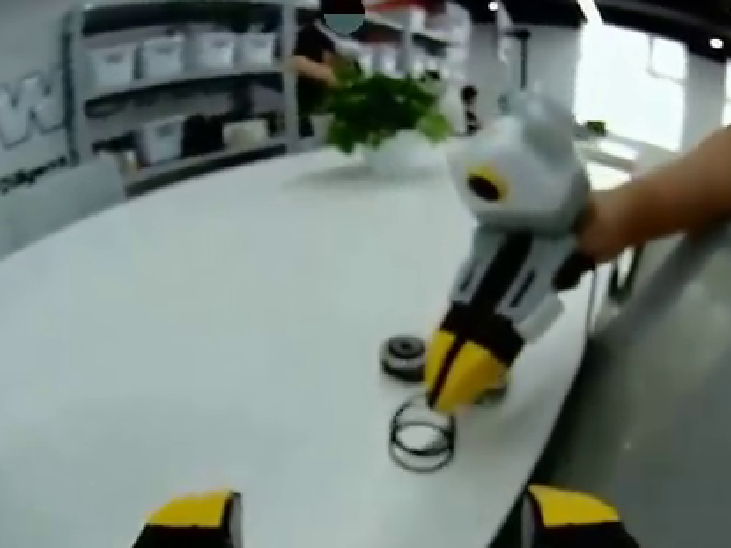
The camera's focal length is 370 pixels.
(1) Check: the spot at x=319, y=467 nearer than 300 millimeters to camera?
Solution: Yes.
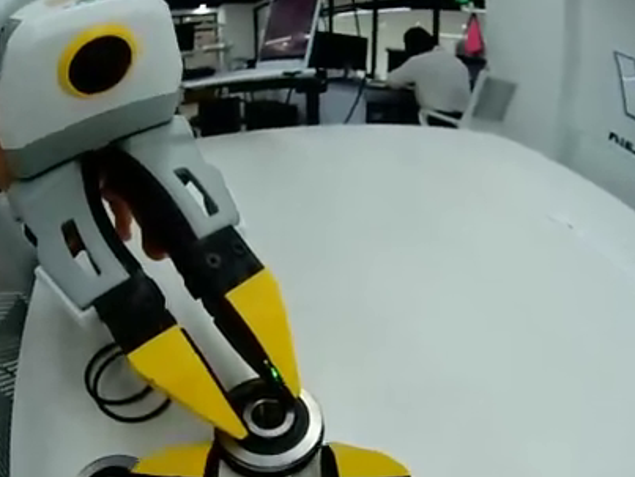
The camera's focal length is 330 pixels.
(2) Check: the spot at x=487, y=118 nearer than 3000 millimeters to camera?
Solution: Yes.
